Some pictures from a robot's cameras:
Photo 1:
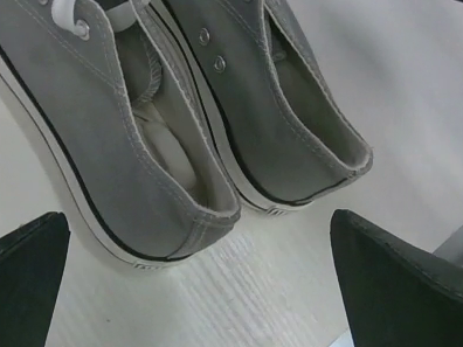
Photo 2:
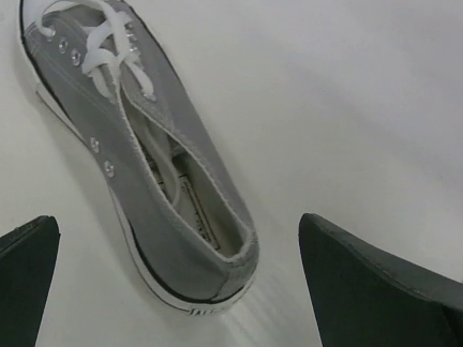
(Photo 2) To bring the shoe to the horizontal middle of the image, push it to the right.
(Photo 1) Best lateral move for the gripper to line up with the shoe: left.
